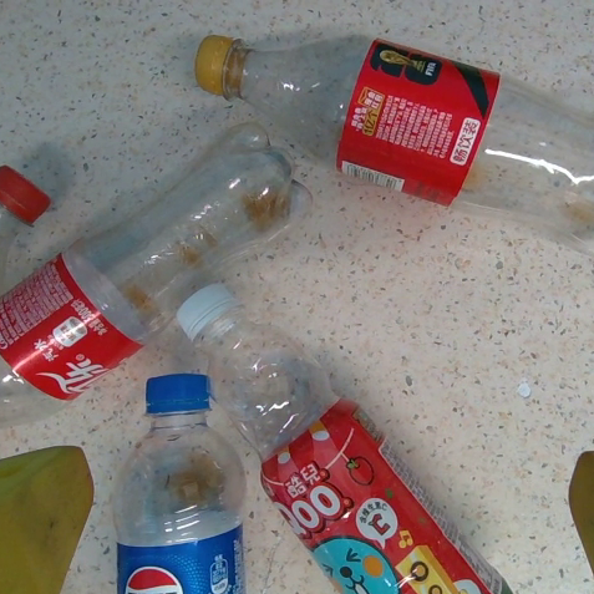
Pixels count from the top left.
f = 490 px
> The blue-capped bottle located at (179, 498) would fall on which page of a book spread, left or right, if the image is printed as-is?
left
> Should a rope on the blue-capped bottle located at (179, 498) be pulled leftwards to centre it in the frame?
no
